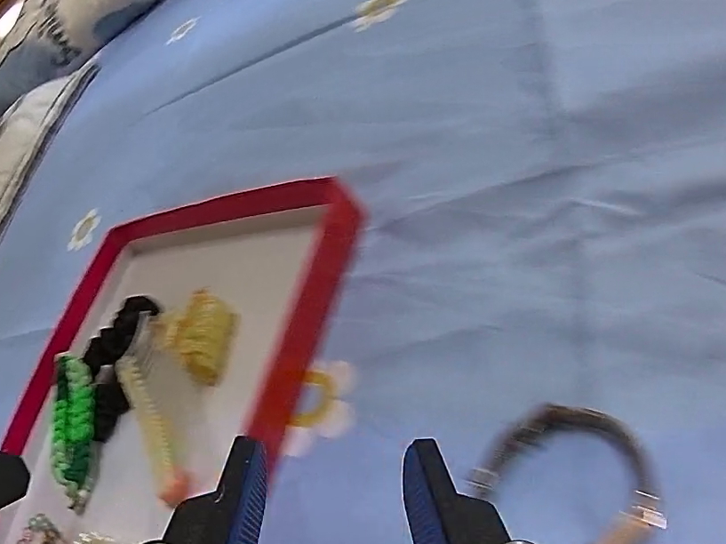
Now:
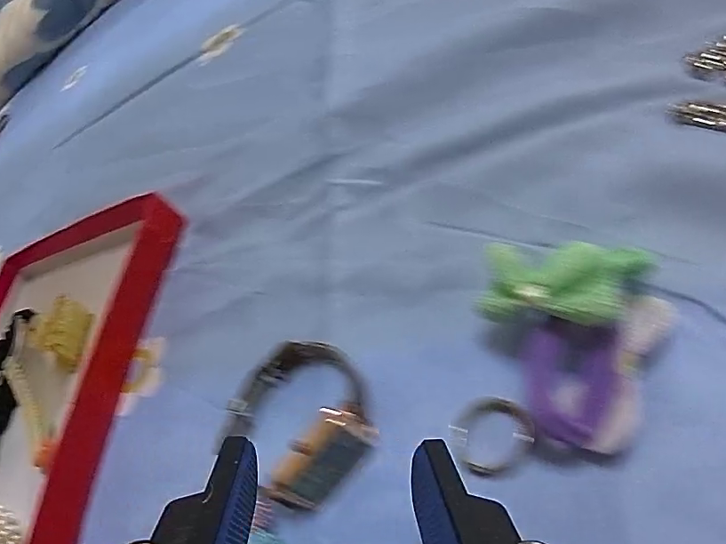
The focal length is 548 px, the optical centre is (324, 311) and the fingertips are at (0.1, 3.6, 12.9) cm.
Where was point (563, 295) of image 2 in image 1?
out of view
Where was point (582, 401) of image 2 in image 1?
out of view
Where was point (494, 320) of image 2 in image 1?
out of view
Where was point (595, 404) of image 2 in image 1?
out of view
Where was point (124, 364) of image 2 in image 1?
[293, 390]
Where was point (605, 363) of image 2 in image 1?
out of view
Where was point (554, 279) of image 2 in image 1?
out of view
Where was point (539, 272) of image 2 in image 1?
out of view
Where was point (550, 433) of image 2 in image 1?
out of view
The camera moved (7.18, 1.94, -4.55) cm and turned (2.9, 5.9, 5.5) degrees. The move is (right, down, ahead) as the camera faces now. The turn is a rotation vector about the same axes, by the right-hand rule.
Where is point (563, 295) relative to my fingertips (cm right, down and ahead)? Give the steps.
Match in image 1: out of view, so can't triangulate
Depth ~ 13.8 cm
Right of the camera ~ 6.4 cm
Down from the camera ~ -0.4 cm
Offset = (right, down, depth) - fingertips = (6.4, -0.4, 13.8) - (0.1, 3.6, 12.9) = (6.3, -4.0, 0.9) cm
Is that point where the fingertips would close? no
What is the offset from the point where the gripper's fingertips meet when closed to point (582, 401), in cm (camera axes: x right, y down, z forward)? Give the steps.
Match in image 1: out of view, so can't triangulate
Depth ~ 13.5 cm
Right of the camera ~ 7.0 cm
Down from the camera ~ 2.4 cm
Offset = (right, down, depth) - fingertips = (7.0, 2.4, 13.5) - (0.1, 3.6, 12.9) = (6.9, -1.2, 0.6) cm
Is that point where the fingertips would close? no
